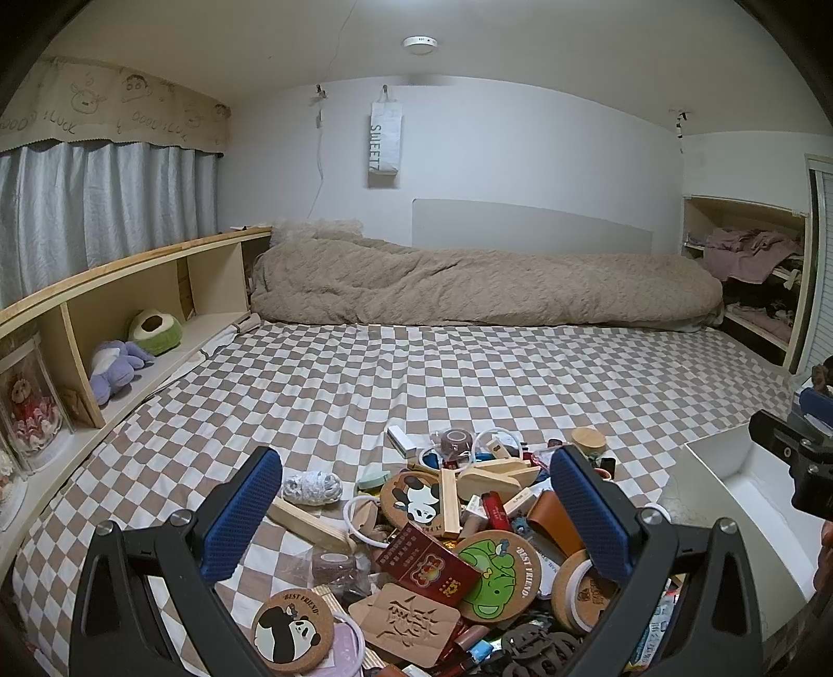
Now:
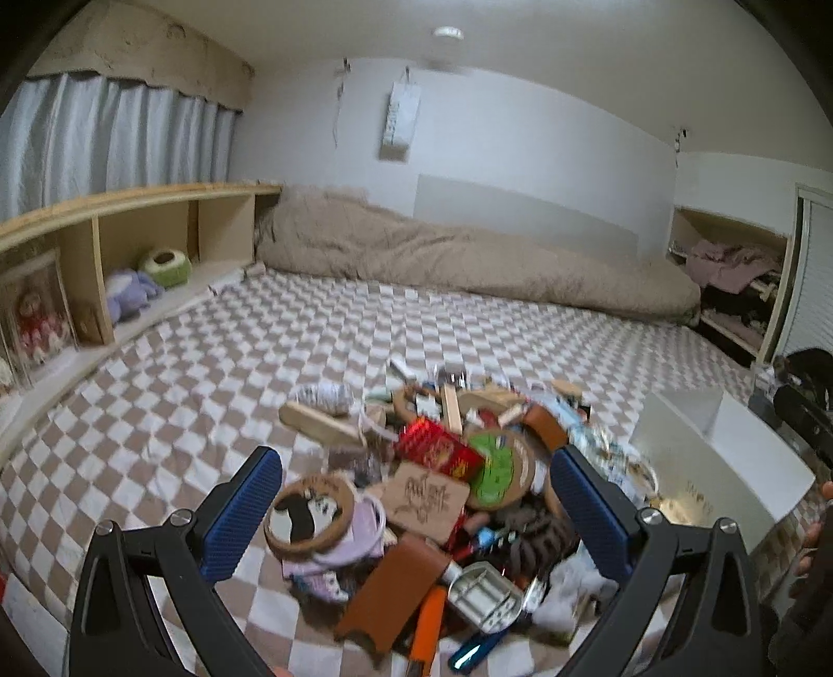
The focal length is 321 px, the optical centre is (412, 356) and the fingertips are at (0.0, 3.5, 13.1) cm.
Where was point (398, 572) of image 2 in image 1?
out of view
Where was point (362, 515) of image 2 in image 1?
[342, 641]
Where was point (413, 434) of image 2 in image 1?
[399, 547]
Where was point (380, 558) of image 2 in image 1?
out of view
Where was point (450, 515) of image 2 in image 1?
[438, 641]
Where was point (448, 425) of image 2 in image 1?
[443, 526]
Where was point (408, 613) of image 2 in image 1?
out of view
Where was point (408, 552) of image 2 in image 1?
out of view
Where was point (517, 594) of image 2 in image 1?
out of view
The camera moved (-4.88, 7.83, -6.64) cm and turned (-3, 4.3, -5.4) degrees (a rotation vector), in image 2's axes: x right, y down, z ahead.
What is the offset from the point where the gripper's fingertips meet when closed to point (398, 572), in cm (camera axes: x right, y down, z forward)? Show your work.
Match in image 1: out of view, so can't triangulate
Depth ≈ 20.3 cm
Right of the camera ≈ -1.1 cm
Down from the camera ≈ 16.4 cm
Offset = (right, down, depth) − fingertips = (-1.1, 16.4, 20.3) − (0.0, 3.5, 13.1) = (-1.1, 12.9, 7.2) cm
Would closing now pinch that exact spot? no
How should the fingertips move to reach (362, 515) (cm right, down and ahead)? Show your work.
Match in image 1: (342, 641)
Lens distortion: too large to triangulate
Depth ≈ 25.3 cm
Right of the camera ≈ -4.4 cm
Down from the camera ≈ 13.9 cm
Offset = (right, down, depth) − fingertips = (-4.4, 13.9, 25.3) − (0.0, 3.5, 13.1) = (-4.4, 10.4, 12.2) cm
Would closing now pinch that exact spot? no
